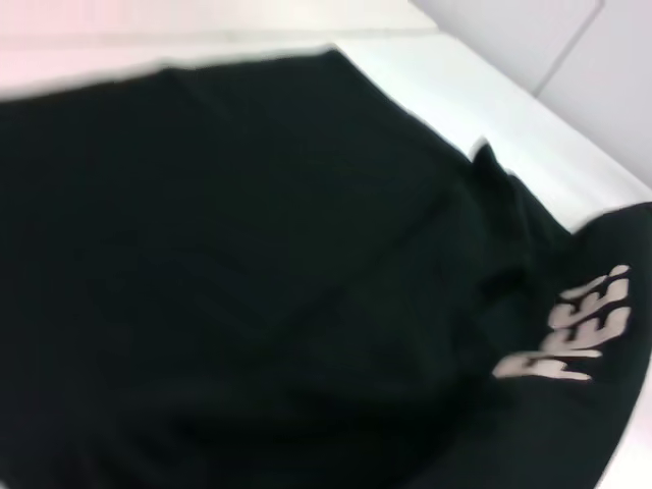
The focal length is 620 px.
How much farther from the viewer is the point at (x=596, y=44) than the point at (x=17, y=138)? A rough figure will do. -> 0.49 m.
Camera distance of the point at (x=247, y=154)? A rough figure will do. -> 0.47 m.
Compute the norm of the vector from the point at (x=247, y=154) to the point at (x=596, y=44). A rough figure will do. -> 0.63 m.
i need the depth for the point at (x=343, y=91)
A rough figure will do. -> 0.63 m.
